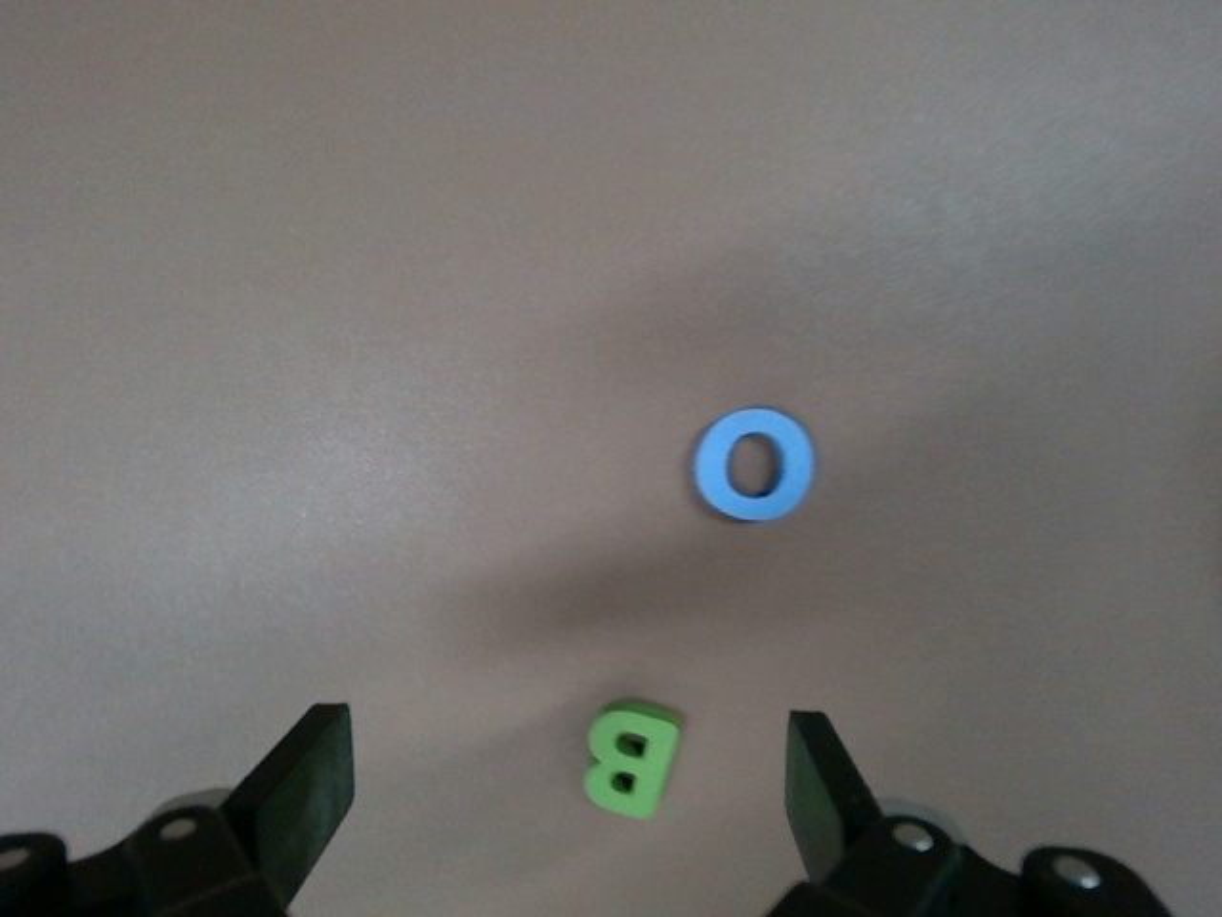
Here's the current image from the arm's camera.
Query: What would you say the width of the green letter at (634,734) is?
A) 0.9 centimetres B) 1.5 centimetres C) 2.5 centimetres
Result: C
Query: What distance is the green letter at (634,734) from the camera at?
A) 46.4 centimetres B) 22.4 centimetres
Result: B
